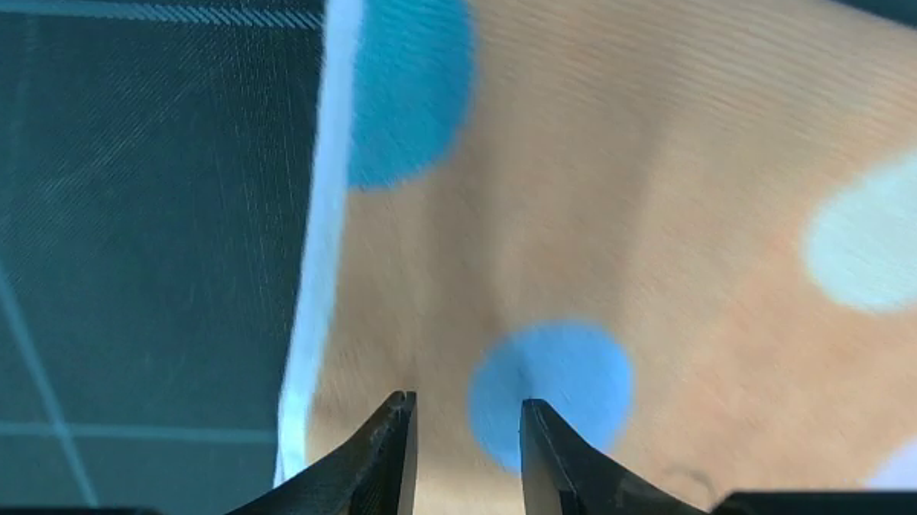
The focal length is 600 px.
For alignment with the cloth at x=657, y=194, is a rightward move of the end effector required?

Yes.

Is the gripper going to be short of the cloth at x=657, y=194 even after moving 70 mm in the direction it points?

No.

